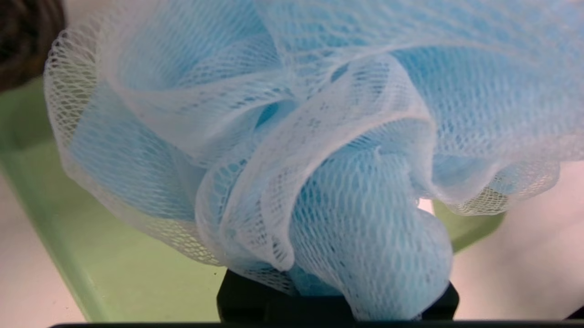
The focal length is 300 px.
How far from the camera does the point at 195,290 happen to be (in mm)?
236

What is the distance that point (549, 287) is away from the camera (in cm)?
35.3

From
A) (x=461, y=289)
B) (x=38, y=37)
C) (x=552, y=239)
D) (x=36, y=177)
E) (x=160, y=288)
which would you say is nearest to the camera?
(x=38, y=37)

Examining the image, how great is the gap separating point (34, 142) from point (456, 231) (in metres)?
0.376

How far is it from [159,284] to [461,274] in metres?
0.302

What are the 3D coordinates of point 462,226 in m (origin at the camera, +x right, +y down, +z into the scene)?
(0.184, 0.068, 0.309)

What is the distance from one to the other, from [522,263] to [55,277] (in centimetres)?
45.9

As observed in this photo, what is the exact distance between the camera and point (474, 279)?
0.320 meters

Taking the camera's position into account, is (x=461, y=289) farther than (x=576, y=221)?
No

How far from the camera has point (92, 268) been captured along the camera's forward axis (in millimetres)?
214

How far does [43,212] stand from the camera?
204mm

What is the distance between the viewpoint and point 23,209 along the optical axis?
0.202 meters

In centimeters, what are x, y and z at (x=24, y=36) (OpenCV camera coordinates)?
(-11.2, -5.3, 12.4)

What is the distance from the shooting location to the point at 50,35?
0.126 metres

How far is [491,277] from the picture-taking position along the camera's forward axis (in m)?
0.327

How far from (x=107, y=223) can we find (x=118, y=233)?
10 millimetres

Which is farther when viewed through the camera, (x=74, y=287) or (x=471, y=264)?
(x=471, y=264)
